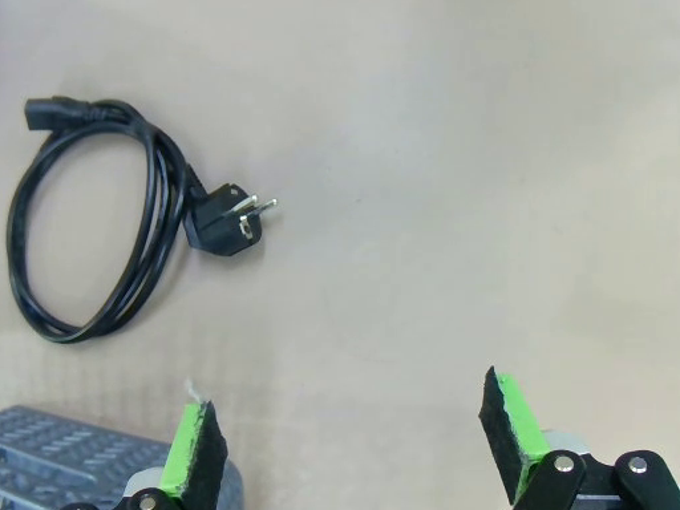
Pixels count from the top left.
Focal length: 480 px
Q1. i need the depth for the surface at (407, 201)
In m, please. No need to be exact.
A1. 0.28

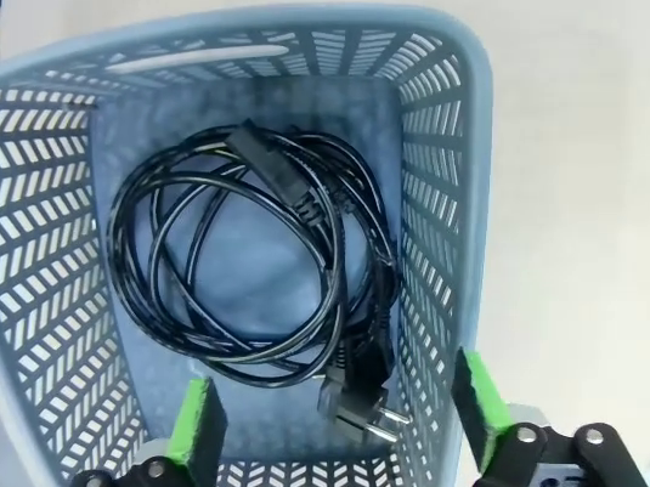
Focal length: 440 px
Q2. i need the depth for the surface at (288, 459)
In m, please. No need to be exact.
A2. 0.33

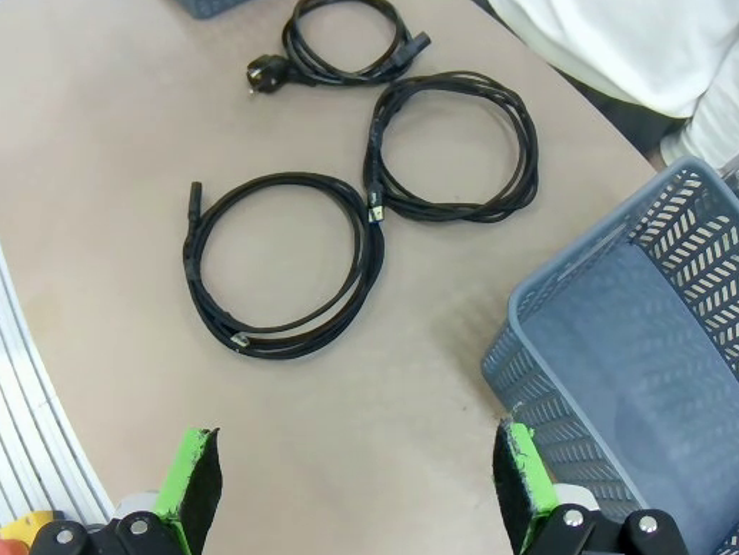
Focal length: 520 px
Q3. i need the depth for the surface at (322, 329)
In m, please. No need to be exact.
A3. 0.40

